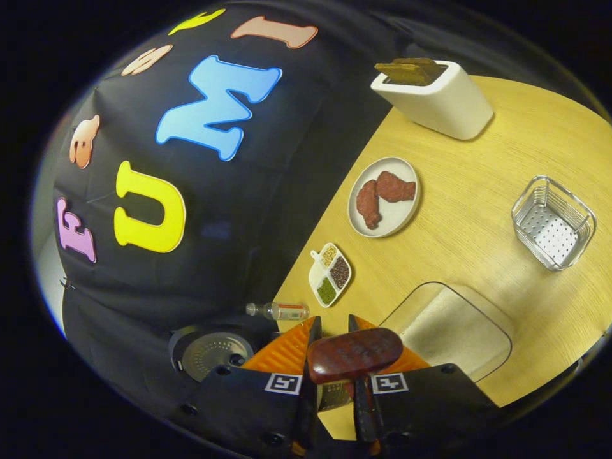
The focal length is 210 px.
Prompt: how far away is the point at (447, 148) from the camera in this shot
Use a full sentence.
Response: The distance from the camera to the point at (447, 148) is 312 mm.

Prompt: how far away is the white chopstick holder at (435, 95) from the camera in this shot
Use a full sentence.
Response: The distance from the camera to the white chopstick holder at (435, 95) is 181 mm.

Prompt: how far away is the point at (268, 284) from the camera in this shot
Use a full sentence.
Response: The distance from the camera to the point at (268, 284) is 831 mm.

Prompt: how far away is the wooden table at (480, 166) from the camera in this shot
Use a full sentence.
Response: The distance from the camera to the wooden table at (480, 166) is 244 mm.

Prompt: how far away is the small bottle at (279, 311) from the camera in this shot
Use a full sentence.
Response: The distance from the camera to the small bottle at (279, 311) is 563 mm.

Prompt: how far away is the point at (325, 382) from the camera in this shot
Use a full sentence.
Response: The distance from the camera to the point at (325, 382) is 62 mm.

